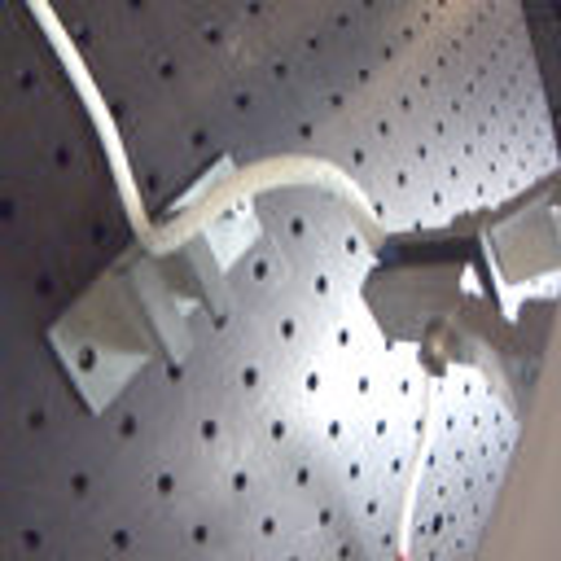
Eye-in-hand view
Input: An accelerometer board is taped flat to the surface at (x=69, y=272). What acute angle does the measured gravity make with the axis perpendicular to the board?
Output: approximately 0 degrees
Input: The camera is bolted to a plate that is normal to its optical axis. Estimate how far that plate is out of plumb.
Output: approximately 54 degrees
